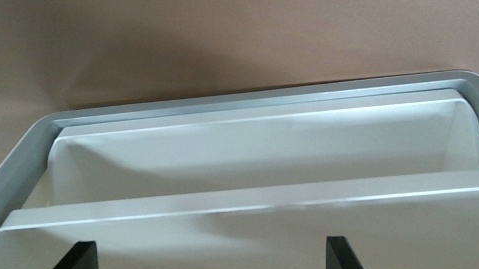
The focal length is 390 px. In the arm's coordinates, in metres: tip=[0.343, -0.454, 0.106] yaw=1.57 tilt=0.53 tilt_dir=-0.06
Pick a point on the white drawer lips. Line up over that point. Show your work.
White drawer lips: pixel (265, 206)
Going straight down, the gripper lands at: (217, 221)
Error right in the image ≈ 0.021 m
Error up in the image ≈ 0.008 m
Image right, in the arm's axes = (cos(yaw), sin(yaw)) = (cos(1.57), sin(1.57)) = (0.001, 1.000)
Image up, in the arm's axes = (-sin(yaw), cos(yaw)) = (-1.000, 0.001)
Move = error right × image right + error up × image up = 0.021 × (0.001, 1.000) + 0.008 × (-1.000, 0.001) = (-0.008, 0.021) m
New position = tip + move = (0.343, -0.454) + (-0.008, 0.021) = (0.335, -0.433) m
Length of the move = √((-0.008)² + 0.021²) = 0.022 m
Already lined up (within 0.02 m)? 0.022 ≥ 0.02, so no
